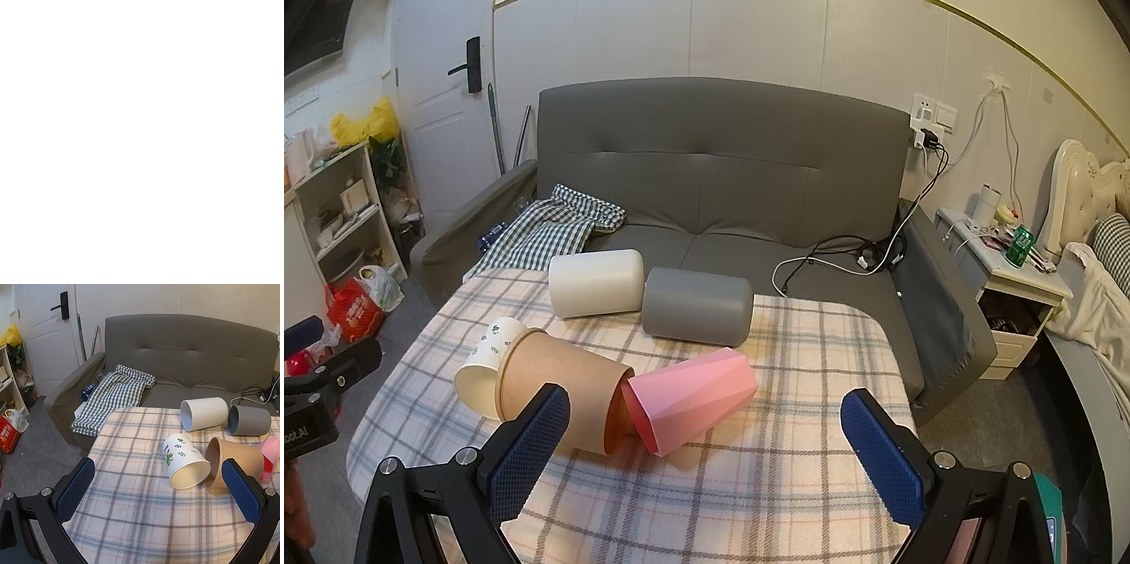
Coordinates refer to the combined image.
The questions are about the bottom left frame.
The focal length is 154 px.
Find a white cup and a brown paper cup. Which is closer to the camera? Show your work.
White cup: at (203, 413), depth ≈ 32.7 cm
Brown paper cup: at (244, 453), depth ≈ 21.0 cm
Comparison: 21.0 < 32.7
Closer to the camera: brown paper cup
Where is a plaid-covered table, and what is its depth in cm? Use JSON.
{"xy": [138, 519], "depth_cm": 20.2}
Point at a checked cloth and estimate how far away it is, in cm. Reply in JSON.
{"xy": [113, 396], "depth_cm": 76.9}
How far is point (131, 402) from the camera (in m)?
0.763
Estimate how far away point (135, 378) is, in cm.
93.6
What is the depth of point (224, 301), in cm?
72.2
